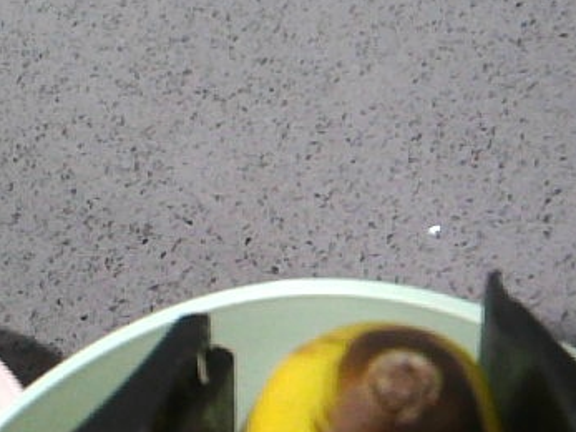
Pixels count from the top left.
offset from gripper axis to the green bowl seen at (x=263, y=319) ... 19 mm to the left and 24 mm down
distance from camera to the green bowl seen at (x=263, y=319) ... 172 mm
